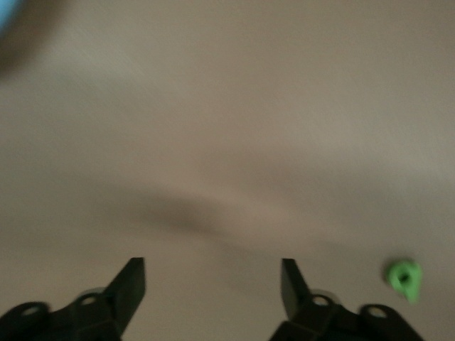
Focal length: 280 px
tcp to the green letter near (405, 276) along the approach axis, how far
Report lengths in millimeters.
64 millimeters.
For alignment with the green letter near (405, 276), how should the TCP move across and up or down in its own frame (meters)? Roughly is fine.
Right: 0.16 meters, down: 0.03 meters.
